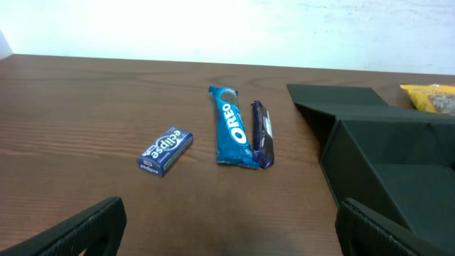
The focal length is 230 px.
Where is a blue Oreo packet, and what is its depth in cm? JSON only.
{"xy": [234, 153], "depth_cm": 30.0}
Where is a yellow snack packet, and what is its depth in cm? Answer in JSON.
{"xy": [431, 97], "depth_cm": 44.8}
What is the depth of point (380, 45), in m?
0.606
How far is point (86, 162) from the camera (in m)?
0.314
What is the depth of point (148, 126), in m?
0.383
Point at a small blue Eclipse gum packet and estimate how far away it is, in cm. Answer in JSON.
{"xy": [158, 157], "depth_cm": 29.6}
